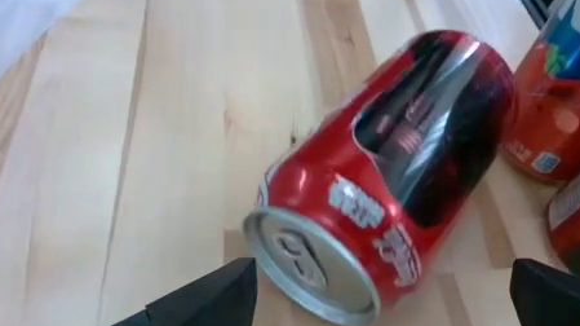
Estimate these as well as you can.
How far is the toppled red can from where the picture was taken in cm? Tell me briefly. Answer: 13.0 cm from the camera.
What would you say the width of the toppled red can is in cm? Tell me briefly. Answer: It measures about 5.7 cm.
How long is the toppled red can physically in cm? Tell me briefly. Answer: Around 12.9 cm long.
